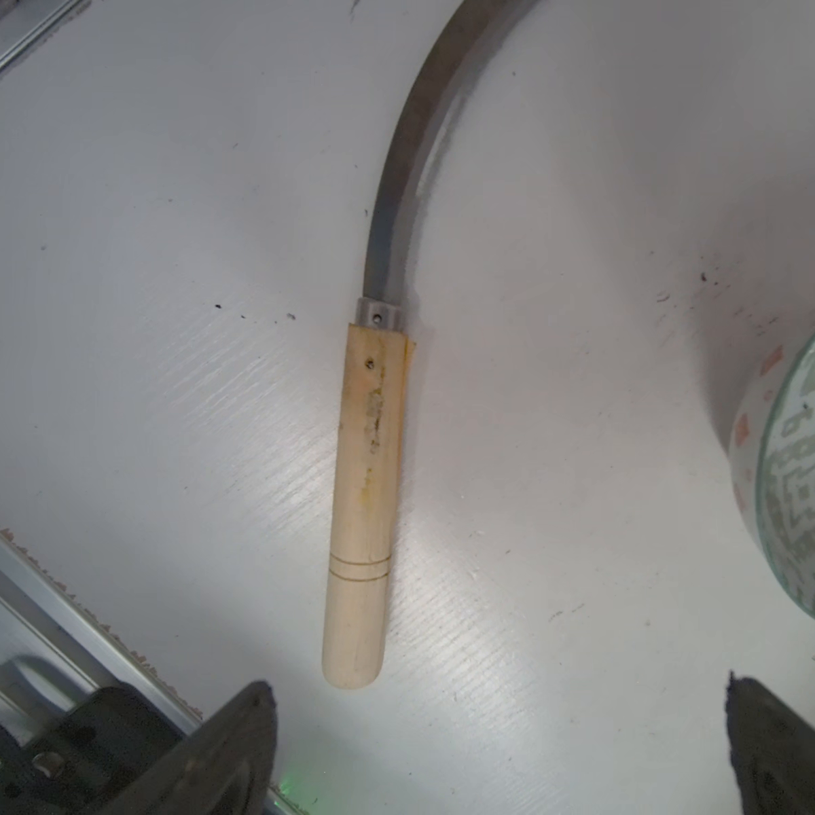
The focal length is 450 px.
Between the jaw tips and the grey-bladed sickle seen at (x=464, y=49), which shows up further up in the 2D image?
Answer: The grey-bladed sickle seen at (x=464, y=49)
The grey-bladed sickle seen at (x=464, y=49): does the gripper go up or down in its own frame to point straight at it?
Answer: Up
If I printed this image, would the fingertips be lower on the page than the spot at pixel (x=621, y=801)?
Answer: Nope
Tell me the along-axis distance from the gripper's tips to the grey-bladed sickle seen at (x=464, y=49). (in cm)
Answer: 12.9 centimeters
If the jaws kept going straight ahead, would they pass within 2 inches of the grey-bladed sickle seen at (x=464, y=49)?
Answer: Nope
